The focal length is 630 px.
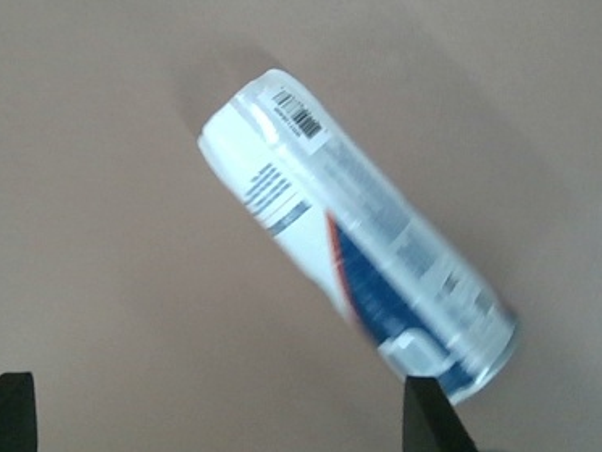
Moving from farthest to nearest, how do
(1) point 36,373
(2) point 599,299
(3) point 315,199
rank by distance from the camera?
(1) point 36,373
(2) point 599,299
(3) point 315,199

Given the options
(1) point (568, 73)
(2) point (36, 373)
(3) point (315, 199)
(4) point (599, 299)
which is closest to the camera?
(3) point (315, 199)

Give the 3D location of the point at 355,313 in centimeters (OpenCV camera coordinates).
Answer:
(3.1, 4.9, 36.4)

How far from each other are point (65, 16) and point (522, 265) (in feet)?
1.142

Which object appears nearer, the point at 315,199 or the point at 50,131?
the point at 315,199

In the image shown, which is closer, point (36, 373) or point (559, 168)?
point (559, 168)

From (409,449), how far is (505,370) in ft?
0.989

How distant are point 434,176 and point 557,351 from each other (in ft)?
0.457

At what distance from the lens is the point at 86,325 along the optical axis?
0.465m

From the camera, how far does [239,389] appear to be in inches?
18.15

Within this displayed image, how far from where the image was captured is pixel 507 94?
39.0 cm

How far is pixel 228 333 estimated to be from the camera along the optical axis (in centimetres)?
45.2

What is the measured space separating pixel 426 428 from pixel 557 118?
306 millimetres

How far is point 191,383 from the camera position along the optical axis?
0.465m

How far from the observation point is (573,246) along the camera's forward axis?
1.335 feet

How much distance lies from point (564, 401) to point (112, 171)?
0.342 metres

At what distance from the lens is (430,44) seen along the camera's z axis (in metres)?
0.388

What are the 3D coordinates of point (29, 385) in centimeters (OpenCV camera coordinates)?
(-6.5, 3.8, 14.8)

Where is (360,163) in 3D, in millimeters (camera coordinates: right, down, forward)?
(34, -36, 360)

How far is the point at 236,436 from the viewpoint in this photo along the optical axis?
0.470 metres

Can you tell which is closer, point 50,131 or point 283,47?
point 283,47

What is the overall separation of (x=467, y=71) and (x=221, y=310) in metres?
0.231

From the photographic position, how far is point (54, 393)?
0.483m
